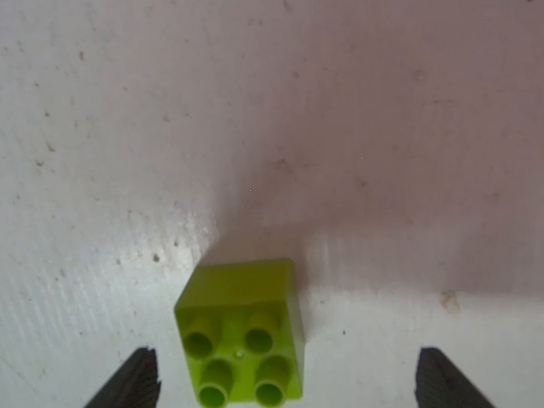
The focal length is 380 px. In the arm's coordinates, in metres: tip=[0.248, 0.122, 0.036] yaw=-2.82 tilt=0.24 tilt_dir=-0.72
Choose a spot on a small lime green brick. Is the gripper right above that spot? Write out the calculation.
Small lime green brick: at (239, 332)
Going straight down, the gripper lands at: (281, 349)
Error right in the picture ~ -0.011 m
Error up in the picture ~ 0.004 m
Picture right, in the arm's axes = (cos(yaw), sin(yaw)) = (cos(-2.82), sin(-2.82)) = (-0.949, -0.316)
Picture up, in the arm's axes = (-sin(yaw), cos(yaw)) = (0.316, -0.949)
Move = error right * picture right + error up * picture up = -0.011 * (-0.949, -0.316) + 0.004 * (0.316, -0.949) = (0.012, 0.000) m
Target = tip + move = (0.248, 0.122) + (0.012, 0.000) = (0.260, 0.122) m
Distance to move = sqrt(0.012**2 + 0.000**2) = 0.012 m
Lined up (within 0.02 m)? 0.012 < 0.02, so yes
